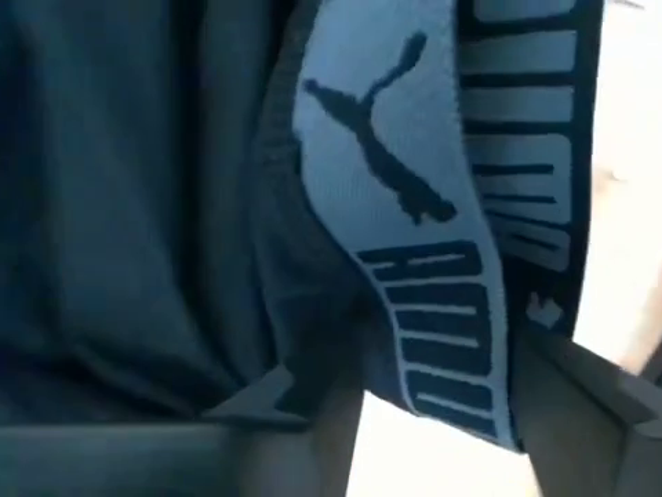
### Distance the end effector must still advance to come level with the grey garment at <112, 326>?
Approx. 13 millimetres

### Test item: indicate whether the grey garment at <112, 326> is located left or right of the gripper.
Left

